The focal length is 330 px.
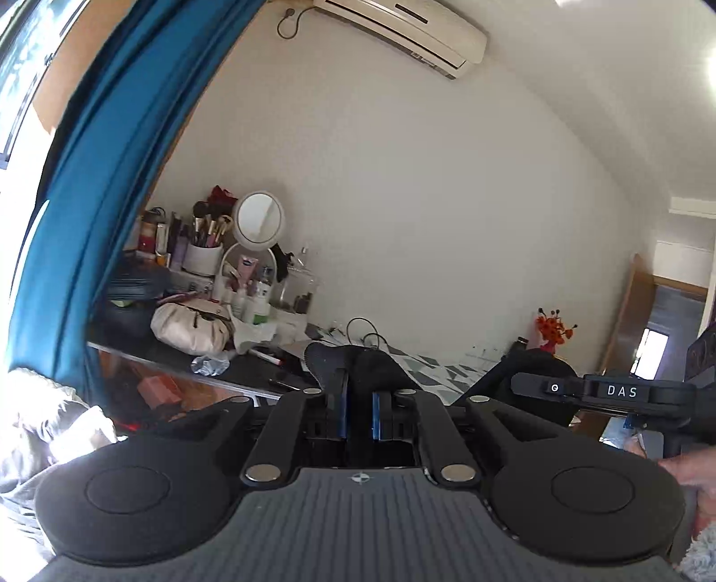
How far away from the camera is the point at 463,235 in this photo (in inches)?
60.82

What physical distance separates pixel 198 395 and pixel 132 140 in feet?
3.059

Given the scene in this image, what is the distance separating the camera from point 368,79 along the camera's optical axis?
1.287 m

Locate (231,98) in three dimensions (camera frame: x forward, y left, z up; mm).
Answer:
(1117, 524, 803)

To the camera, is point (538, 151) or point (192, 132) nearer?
point (192, 132)

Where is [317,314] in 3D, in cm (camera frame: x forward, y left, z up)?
(136.6, 17.2, -7.7)

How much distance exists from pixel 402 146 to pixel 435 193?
0.862 ft

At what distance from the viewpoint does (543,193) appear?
1683 mm

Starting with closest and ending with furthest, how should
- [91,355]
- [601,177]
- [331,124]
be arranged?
[91,355], [331,124], [601,177]

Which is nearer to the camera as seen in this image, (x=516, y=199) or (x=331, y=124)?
(x=331, y=124)

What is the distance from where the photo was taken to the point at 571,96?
137.4 cm

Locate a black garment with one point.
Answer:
[358,363]

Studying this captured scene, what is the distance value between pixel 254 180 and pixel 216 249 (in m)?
0.374

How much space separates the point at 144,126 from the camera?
1.691 ft

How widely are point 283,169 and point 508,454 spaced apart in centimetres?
134.5

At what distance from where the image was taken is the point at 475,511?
0.047 metres

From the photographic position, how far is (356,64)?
1258 millimetres

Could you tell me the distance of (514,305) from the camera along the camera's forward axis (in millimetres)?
1721
